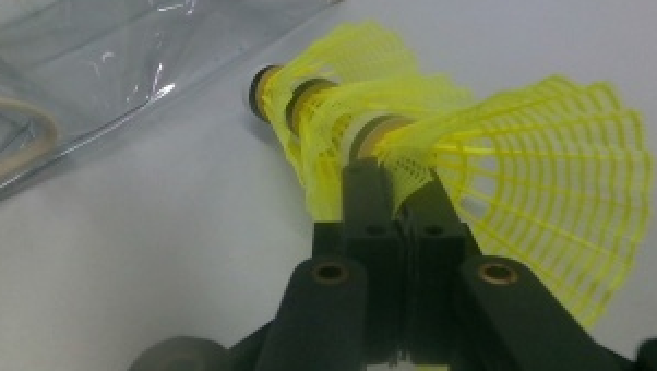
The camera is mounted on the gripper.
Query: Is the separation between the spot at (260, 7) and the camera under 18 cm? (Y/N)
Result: N
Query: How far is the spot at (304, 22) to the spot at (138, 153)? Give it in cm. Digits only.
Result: 12.5
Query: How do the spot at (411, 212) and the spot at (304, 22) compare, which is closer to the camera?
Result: spot at (411, 212)
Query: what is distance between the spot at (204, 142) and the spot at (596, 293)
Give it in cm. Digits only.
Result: 17.2
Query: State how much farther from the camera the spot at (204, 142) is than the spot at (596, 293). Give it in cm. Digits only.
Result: 9.5
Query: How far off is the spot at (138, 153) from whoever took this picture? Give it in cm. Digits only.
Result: 23.1
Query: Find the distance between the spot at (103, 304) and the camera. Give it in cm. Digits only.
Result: 17.8
